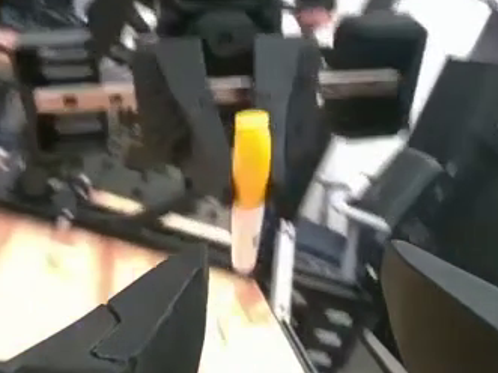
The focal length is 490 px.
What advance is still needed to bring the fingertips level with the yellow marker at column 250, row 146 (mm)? Still 55 millimetres.
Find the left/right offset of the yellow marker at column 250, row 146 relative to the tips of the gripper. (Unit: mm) 12 millimetres to the left, roughly.
